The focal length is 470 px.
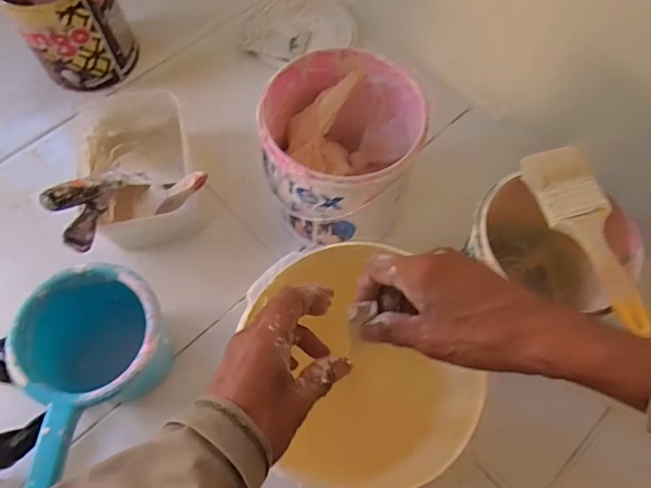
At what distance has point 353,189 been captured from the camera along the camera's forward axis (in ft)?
1.574

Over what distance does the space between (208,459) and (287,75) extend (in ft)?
1.409

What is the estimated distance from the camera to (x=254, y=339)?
0.286 m

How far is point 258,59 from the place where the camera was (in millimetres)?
779

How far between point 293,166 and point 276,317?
0.220 metres

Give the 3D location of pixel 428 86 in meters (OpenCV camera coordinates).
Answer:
(0.170, -0.260, 0.773)

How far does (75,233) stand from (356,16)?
59.2cm

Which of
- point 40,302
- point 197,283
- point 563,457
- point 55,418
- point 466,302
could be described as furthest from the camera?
point 197,283

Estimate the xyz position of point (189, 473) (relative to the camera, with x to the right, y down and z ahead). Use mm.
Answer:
(-68, 115, 234)

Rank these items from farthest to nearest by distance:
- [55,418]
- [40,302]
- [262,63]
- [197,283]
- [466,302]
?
[262,63]
[197,283]
[40,302]
[55,418]
[466,302]

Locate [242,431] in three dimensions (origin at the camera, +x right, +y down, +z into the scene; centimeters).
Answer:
(-4.5, 10.2, 25.5)

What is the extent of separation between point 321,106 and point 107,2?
38.1cm

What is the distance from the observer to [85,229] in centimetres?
52.4

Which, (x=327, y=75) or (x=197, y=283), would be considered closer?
(x=327, y=75)

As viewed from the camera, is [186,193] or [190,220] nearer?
[186,193]

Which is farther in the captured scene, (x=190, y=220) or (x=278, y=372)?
(x=190, y=220)

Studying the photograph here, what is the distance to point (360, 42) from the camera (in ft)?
2.632

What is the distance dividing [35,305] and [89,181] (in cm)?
15.8

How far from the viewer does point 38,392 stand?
44.4 cm

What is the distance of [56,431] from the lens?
425 mm

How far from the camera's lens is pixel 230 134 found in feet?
2.446

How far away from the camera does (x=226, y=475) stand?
24.2cm

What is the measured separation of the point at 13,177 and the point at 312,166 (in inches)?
17.33
